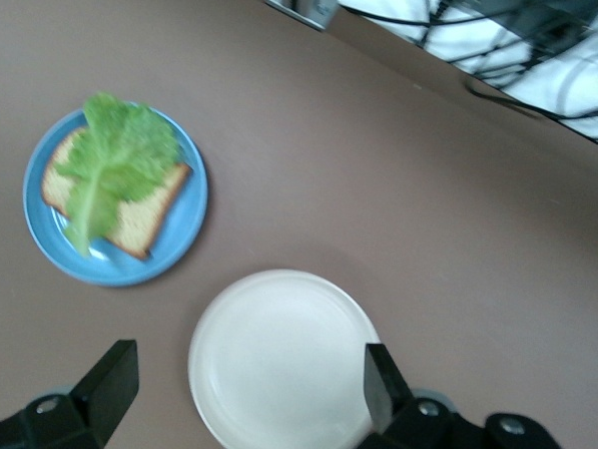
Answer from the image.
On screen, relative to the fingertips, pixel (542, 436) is lower.
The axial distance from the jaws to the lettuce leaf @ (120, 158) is 24 centimeters.
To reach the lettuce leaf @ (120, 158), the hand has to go left.
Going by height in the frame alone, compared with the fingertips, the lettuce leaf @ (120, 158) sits higher.
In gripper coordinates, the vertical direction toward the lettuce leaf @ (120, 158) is up.
